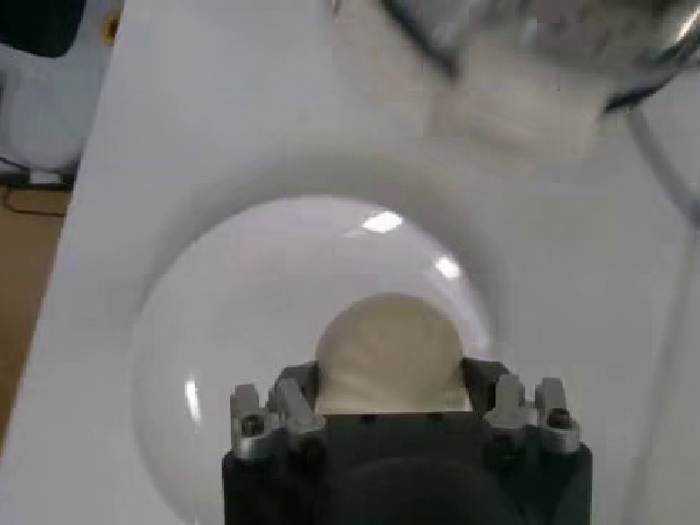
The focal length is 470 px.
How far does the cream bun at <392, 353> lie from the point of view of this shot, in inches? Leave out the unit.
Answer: 8.9
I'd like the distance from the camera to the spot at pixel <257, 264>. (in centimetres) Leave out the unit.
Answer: 40.8
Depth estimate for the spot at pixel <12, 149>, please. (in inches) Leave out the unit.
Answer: 34.0
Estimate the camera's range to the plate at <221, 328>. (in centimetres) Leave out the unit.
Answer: 40.6
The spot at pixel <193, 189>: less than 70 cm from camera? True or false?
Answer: True
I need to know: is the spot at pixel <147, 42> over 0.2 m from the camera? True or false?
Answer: True
